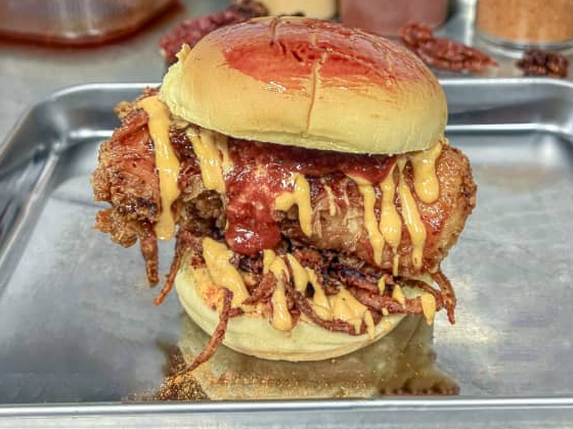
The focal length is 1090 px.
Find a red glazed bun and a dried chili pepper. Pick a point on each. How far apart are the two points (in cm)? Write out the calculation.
Red glazed bun: at (307, 88), depth: about 39.7 cm
Dried chili pepper: at (208, 26), depth: about 57.7 cm
Offset in the image plane: about 6.4 cm
Depth offset = 57.7 - 39.7 = 18.0 cm
Distance = sqrt(offset in the image plane^2 + depth offset^2) = sqrt(6.4^2 + 18.0^2) = 19.1 cm
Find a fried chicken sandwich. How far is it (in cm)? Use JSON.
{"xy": [292, 186], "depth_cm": 41.3}
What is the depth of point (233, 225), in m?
0.419
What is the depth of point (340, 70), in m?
0.401
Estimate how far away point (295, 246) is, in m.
0.427
